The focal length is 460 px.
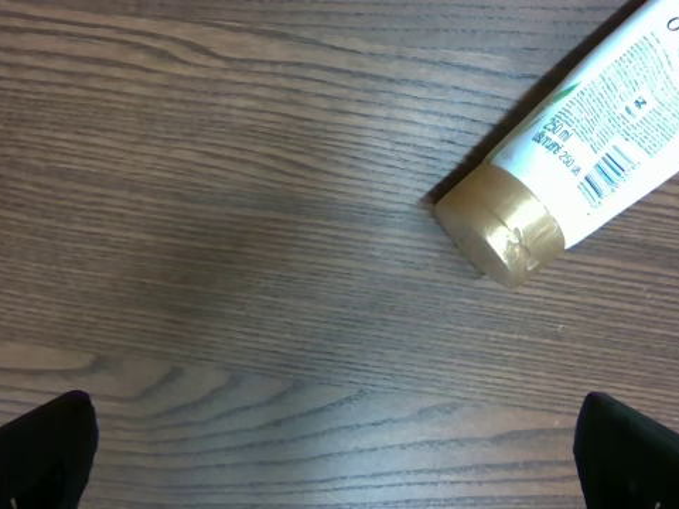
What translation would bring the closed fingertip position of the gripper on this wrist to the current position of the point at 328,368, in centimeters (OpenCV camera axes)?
(-0.2, 2.3, 13.5)

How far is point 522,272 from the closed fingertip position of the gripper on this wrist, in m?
0.117

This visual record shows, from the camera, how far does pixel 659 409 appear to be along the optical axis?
0.763ft

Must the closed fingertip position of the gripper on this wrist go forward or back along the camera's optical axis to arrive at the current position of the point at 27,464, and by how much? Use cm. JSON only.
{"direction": "back", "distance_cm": 1.9}

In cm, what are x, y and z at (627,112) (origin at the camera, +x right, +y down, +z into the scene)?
(10.7, -5.3, 17.2)

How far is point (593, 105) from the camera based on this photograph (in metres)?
0.174

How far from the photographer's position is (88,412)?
94mm

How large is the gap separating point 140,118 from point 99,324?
0.341ft

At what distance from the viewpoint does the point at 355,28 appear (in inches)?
8.06

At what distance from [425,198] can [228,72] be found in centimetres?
10.7

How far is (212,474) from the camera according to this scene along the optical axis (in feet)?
0.787

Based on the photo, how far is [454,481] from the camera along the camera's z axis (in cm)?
24.0

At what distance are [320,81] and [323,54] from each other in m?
0.012

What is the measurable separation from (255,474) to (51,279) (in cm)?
14.4

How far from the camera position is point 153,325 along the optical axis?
22.7 cm

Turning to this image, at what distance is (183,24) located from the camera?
205 mm

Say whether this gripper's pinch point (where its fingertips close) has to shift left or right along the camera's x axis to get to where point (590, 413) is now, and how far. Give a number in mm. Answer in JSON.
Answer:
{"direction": "right", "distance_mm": 50}

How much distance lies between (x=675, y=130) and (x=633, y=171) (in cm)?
2.1

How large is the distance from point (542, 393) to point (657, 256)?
0.085 metres

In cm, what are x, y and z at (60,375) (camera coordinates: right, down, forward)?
(-14.4, 6.2, 23.2)

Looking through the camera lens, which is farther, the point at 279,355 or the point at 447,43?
the point at 279,355

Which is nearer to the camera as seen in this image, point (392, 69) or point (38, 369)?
point (392, 69)

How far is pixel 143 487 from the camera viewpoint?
0.241 meters

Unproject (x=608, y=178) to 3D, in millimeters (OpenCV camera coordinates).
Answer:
(100, -28, 172)
